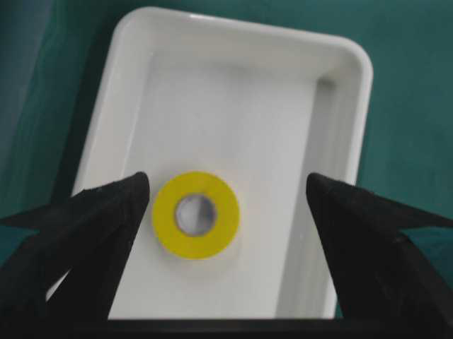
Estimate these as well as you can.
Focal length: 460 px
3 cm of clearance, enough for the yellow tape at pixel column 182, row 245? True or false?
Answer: False.
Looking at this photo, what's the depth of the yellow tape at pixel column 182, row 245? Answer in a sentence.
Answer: The camera is 38.9 cm from the yellow tape at pixel column 182, row 245.
